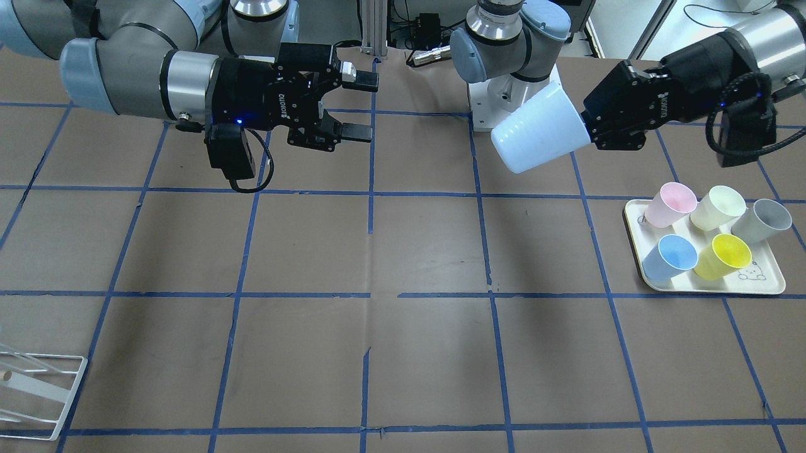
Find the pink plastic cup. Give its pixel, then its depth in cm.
(672, 201), 94.2 cm
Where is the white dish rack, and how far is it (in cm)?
(26, 384), 63.8 cm
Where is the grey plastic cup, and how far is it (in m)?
(757, 223), 0.896 m
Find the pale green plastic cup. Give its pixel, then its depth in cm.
(721, 204), 93.9 cm
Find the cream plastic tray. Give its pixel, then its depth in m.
(682, 255), 0.868 m
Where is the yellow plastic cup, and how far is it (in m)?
(725, 254), 0.884 m
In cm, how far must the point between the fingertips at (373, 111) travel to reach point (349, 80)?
6.2
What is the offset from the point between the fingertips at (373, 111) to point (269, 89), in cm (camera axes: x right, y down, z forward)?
-10.9, -1.1, -4.2
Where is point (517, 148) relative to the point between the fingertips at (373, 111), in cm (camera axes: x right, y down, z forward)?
15.4, 5.3, -4.9
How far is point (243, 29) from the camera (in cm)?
90.8
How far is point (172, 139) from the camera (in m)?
1.017
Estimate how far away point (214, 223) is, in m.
0.910
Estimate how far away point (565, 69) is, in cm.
120.0
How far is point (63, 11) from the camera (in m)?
0.499
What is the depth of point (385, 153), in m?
1.026
